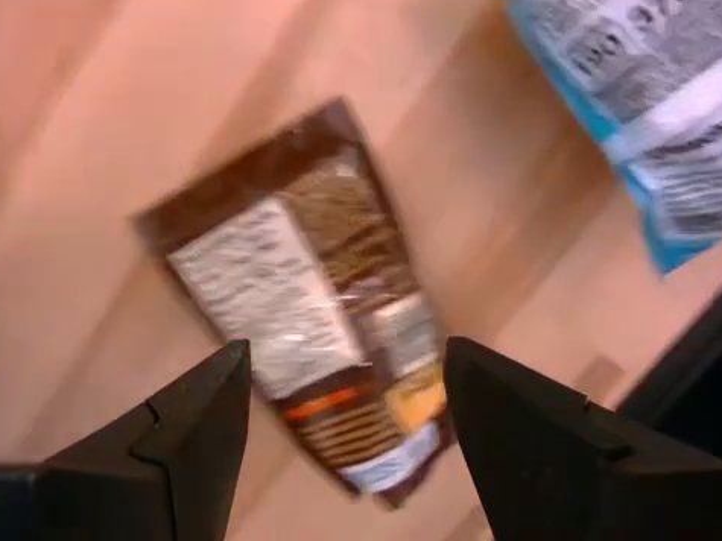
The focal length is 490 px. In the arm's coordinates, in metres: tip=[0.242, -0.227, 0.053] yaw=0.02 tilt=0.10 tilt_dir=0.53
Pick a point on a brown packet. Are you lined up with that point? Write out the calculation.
Brown packet: at (274, 237)
Going straight down, the gripper lands at: (321, 283)
Gap right in the image ≈ -0.015 m
Gap up in the image ≈ 0.014 m
Image right, in the arm's axes = (cos(yaw), sin(yaw)) = (cos(0.02), sin(0.02)) = (1.000, 0.020)
Image up, in the arm's axes = (-sin(yaw), cos(yaw)) = (-0.020, 1.000)
Move = gap right · image right + gap up · image up = -0.015 · (1.000, 0.020) + 0.014 · (-0.020, 1.000) = (-0.015, 0.014) m
Goal = tip + move = (0.242, -0.227) + (-0.015, 0.014) = (0.227, -0.213) m
Length of the move = √((-0.015)² + 0.014²) = 0.021 m
Lined up (within 0.02 m)? 0.021 ≥ 0.02, so no
